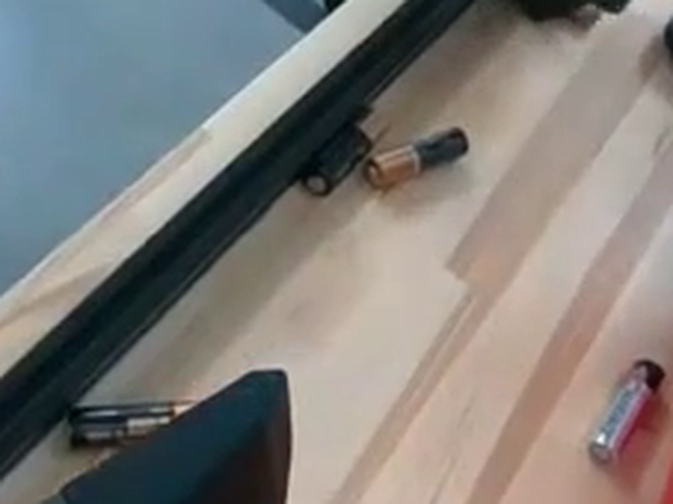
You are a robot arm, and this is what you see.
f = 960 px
Input: camera to pixel 644,194 distance pls
Tell me briefly.
Output: Approximately 0.457 meters.
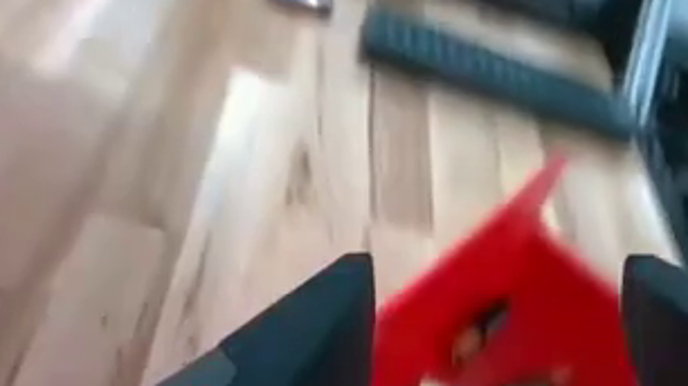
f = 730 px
Input: camera to pixel 219,5 distance pls
Tell me briefly.
Output: Approximately 0.513 meters.
